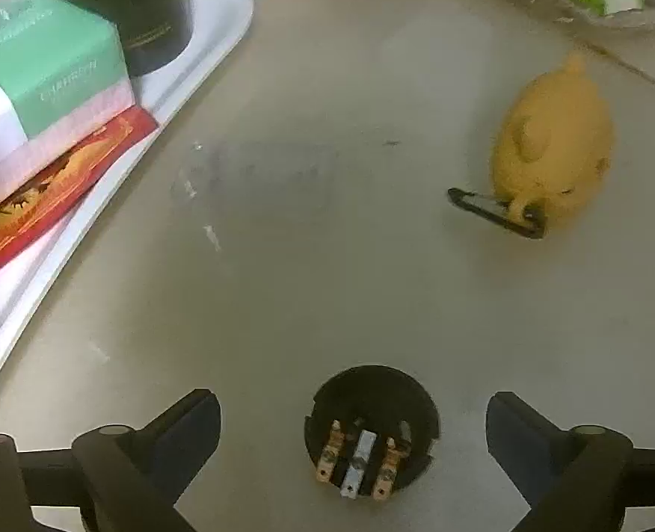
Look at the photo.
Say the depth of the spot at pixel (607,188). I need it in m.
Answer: 0.228 m
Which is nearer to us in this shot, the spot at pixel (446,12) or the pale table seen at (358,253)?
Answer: the pale table seen at (358,253)
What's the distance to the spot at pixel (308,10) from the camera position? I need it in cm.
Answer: 30.0 cm
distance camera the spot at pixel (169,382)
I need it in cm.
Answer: 19.4 cm
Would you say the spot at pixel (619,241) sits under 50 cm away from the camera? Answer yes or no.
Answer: yes
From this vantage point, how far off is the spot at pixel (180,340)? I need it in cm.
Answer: 20.2 cm
